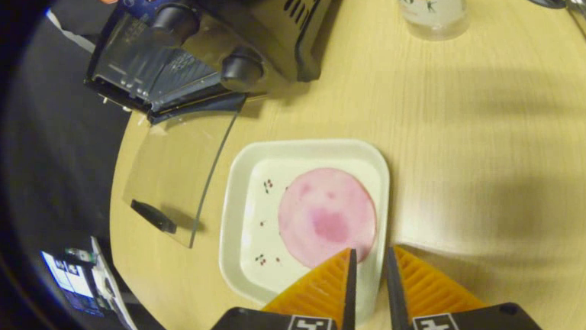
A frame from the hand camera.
Operator: I'd like to know which is nearer the camera: the round pink food slice at pixel (328, 215) or the white square plate at pixel (256, 211).
Robot: round pink food slice
Operator: Report the depth value at the wooden table at pixel (524, 105). (Unit: inches) Number only.
Robot: 4.4
Operator: Distance between point (478, 107) and the oven at pixel (219, 5) please
(Unit: inches) Number only.
Robot: 8.2
Operator: Compute the depth of the oven at pixel (219, 5) in camera coordinates. (Unit: inches) Number only.
Robot: 5.2
Operator: How far is the wooden table at pixel (524, 105) away from the round pink food slice at pixel (328, 215), in inches? Number only.
Robot: 6.9
Operator: I need to know: is point (497, 69) nearer the camera than point (330, 75) is?
Robot: yes
